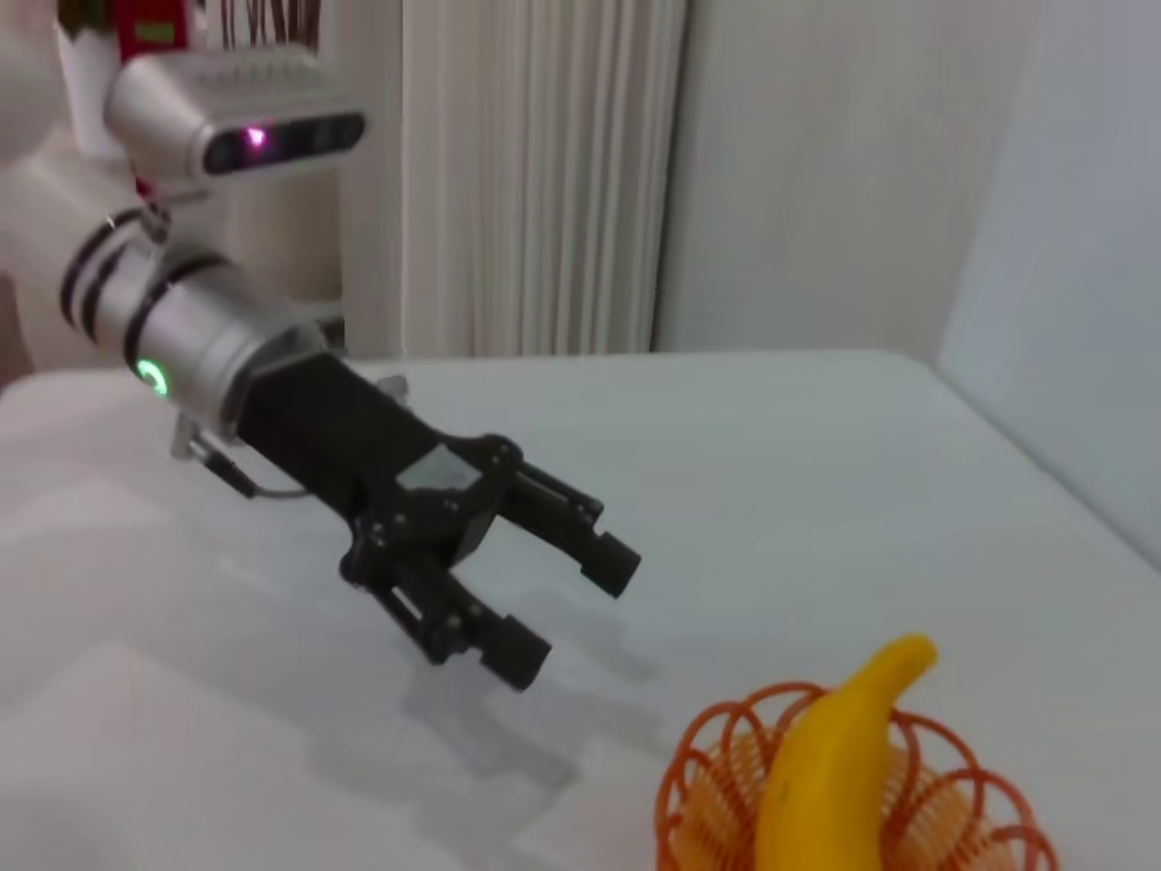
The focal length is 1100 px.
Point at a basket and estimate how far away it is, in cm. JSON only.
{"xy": [956, 821], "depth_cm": 36.5}
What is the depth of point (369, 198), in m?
1.968
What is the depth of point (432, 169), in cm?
193.4
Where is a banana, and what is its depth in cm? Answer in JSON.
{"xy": [820, 812], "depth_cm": 33.3}
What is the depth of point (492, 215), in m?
2.010
